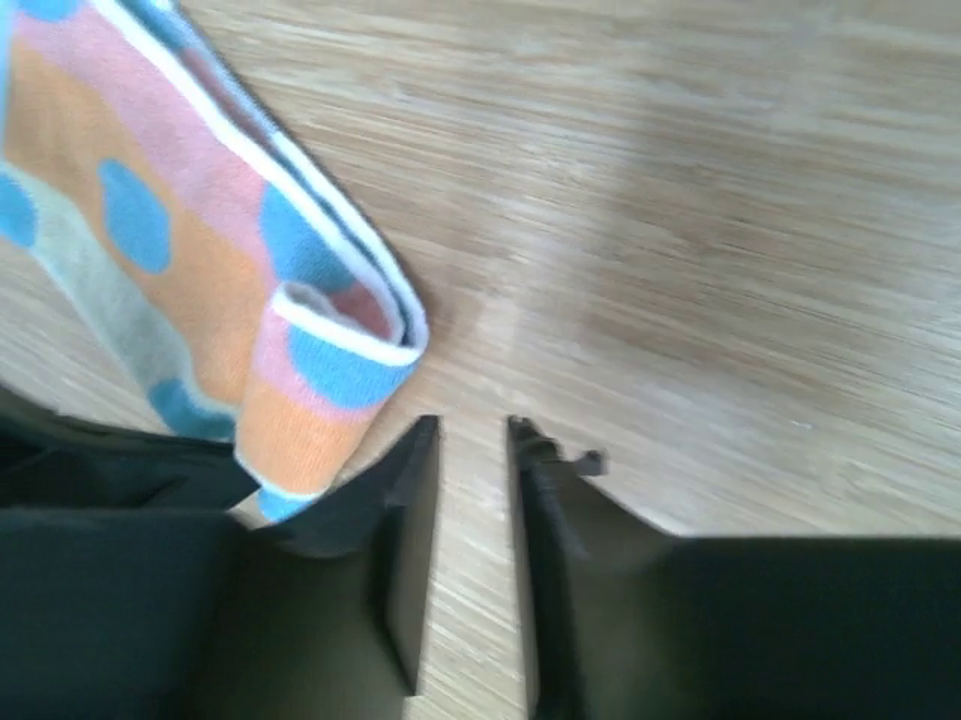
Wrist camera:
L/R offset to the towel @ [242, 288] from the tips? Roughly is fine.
9 cm left

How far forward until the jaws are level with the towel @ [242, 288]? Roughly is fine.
roughly 8 cm

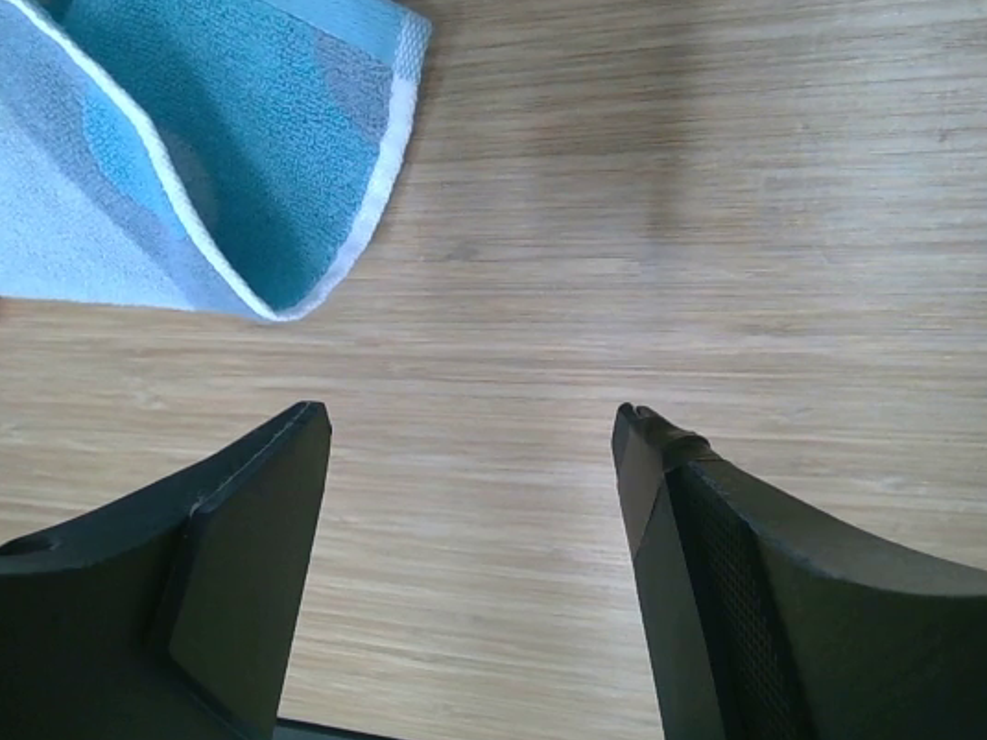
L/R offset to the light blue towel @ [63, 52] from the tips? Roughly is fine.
10 cm left

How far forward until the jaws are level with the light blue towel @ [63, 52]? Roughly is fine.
roughly 8 cm

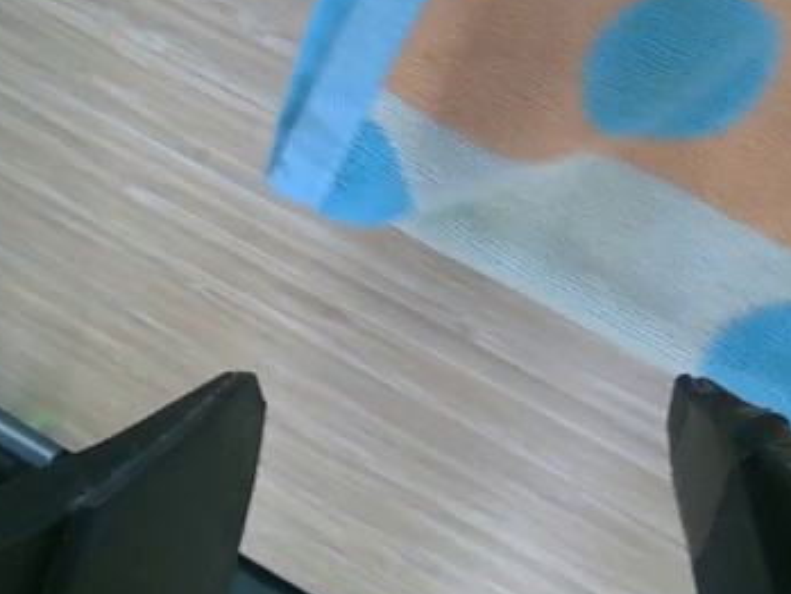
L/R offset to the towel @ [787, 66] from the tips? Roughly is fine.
7 cm right

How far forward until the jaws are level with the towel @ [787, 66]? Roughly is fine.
roughly 9 cm

